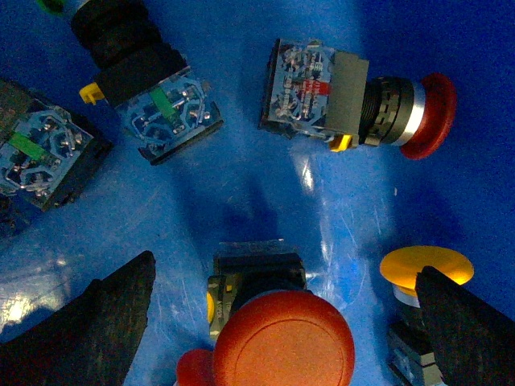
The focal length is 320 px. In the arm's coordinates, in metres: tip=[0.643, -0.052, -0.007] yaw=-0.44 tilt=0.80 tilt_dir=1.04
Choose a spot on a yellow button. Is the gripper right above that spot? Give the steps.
Yellow button: pixel (407, 261)
Where the gripper would land: (277, 267)
Offset right in the image ≈ 0.065 m
Offset up in the image ≈ 0.005 m
Image right, in the arm's axes = (cos(yaw), sin(yaw)) = (cos(-0.44), sin(-0.44)) = (0.905, -0.426)
Image up, in the arm's axes = (-sin(yaw), cos(yaw)) = (0.426, 0.905)
Move = offset right * image right + offset up * image up = 0.065 * (0.905, -0.426) + 0.005 * (0.426, 0.905) = (0.061, -0.023) m
Goal = tip + move = (0.643, -0.052) + (0.061, -0.023) = (0.704, -0.075) m
Length of the move = sqrt(0.061^2 + (-0.023)^2) = 0.065 m
Lined up (within 0.02 m)? 0.065 >= 0.02, so no
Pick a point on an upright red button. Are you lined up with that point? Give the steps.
Upright red button: pixel (283, 342)
Where the gripper would land: (277, 267)
Offset right in the image ≈ -0.004 m
Offset up in the image ≈ -0.020 m
Image right, in the arm's axes = (cos(yaw), sin(yaw)) = (cos(-0.44), sin(-0.44)) = (0.905, -0.426)
Image up, in the arm's axes = (-sin(yaw), cos(yaw)) = (0.426, 0.905)
Move = offset right * image right + offset up * image up = -0.004 * (0.905, -0.426) + (-0.020) * (0.426, 0.905) = (-0.012, -0.016) m
Goal = tip + move = (0.643, -0.052) + (-0.012, -0.016) = (0.631, -0.068) m
Length of the move = sqrt((-0.012)^2 + (-0.016)^2) = 0.02000 m
Lined up (within 0.02 m)? 0.02000 >= 0.02, so no
